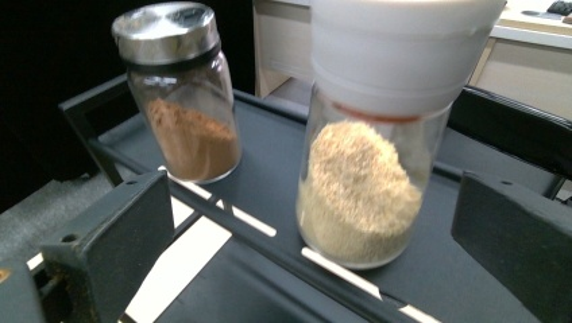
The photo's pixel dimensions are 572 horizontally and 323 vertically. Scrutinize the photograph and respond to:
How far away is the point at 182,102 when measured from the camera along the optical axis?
0.560 ft

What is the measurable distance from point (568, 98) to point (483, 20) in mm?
1516

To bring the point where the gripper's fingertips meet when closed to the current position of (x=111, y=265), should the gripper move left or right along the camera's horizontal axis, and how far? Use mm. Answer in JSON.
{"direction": "left", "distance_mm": 47}

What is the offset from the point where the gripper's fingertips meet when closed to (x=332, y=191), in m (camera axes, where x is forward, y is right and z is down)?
(0.016, 0.012, 0.007)

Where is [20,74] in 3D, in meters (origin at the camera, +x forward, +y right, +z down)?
(0.944, -0.857, -0.281)

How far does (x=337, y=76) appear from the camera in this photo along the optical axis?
9.6 centimetres

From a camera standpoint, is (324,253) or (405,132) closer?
(405,132)

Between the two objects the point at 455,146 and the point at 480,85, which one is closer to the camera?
the point at 455,146

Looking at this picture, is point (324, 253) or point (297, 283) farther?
point (297, 283)

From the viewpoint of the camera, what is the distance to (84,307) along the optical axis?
5.9 cm

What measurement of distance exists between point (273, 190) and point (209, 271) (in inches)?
13.05

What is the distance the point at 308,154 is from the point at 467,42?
73 mm

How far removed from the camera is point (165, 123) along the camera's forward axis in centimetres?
17.9

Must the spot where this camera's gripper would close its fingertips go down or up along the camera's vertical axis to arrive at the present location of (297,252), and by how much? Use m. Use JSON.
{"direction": "down", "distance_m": 0.044}

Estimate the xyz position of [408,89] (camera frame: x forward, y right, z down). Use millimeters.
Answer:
(90, 38, -22)

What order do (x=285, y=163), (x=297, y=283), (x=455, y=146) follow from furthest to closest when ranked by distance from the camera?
(x=455, y=146) > (x=297, y=283) > (x=285, y=163)

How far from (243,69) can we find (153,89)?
142.4cm

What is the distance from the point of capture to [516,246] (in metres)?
0.072

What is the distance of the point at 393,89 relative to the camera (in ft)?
0.298

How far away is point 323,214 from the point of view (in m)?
0.139

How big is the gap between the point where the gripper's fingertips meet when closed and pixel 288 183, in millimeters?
93

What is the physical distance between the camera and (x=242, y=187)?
20.4cm

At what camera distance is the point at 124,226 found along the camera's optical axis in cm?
6.8

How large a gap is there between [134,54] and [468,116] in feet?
2.640

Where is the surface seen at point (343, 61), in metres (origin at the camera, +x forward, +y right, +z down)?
(0.092, 0.018, -0.032)

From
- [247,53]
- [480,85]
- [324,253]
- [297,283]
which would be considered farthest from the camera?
[247,53]

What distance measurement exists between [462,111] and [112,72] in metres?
1.248
